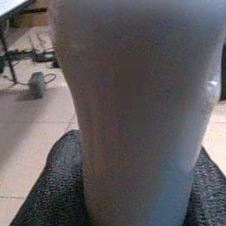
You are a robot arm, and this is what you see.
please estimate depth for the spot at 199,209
Approximately 63 millimeters
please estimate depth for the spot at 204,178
Approximately 68 millimeters
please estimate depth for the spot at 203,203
Approximately 64 millimeters
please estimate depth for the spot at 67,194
Approximately 64 millimeters
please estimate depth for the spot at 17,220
Approximately 64 millimeters
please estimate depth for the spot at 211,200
Approximately 64 millimeters
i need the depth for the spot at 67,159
Approximately 70 millimeters
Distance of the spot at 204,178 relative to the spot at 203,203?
Approximately 6 millimeters
